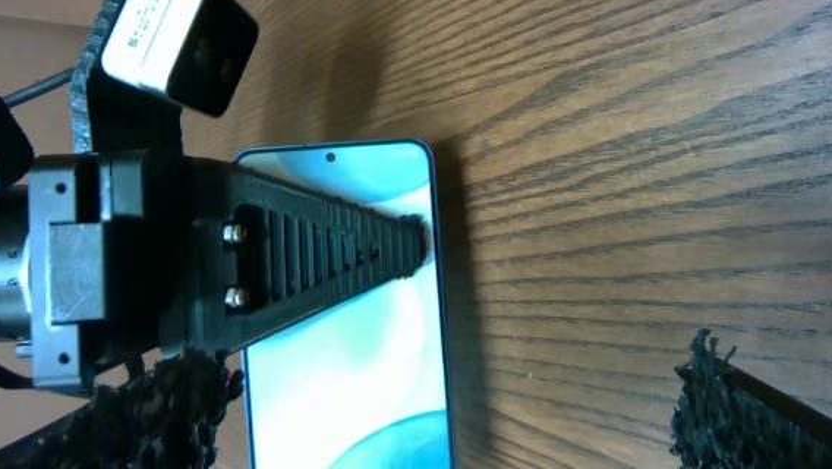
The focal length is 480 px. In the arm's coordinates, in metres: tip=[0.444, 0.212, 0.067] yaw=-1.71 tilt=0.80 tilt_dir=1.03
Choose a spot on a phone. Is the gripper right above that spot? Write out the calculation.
Phone: at (349, 408)
Going straight down, the gripper lands at: (623, 289)
Gap right in the picture: about -0.080 m
Gap up in the picture: about -0.053 m
Picture right, in the arm's axes = (cos(yaw), sin(yaw)) = (cos(-1.71), sin(-1.71)) = (-0.139, -0.990)
Picture up, in the arm's axes = (-sin(yaw), cos(yaw)) = (0.990, -0.139)
Move = gap right * picture right + gap up * picture up = -0.080 * (-0.139, -0.990) + (-0.053) * (0.990, -0.139) = (-0.041, 0.087) m
Target = tip + move = (0.444, 0.212) + (-0.041, 0.087) = (0.403, 0.299) m
Length of the move = sqrt((-0.041)^2 + 0.087^2) = 0.096 m
Lined up (within 0.02 m)? 0.096 >= 0.02, so no
